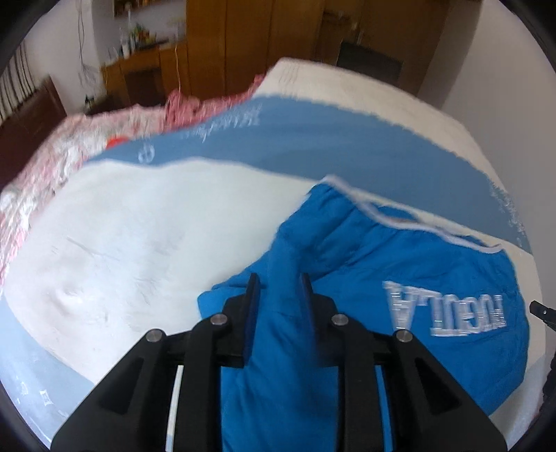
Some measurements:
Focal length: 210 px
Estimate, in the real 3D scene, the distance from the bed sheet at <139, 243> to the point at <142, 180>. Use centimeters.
11.3 centimeters.
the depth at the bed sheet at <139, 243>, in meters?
0.219 meters.
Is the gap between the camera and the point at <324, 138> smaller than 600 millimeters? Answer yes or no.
Yes.
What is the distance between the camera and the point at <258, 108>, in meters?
0.406 meters.
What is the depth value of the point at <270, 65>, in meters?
1.415 meters.
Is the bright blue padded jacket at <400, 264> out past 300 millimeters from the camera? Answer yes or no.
No.
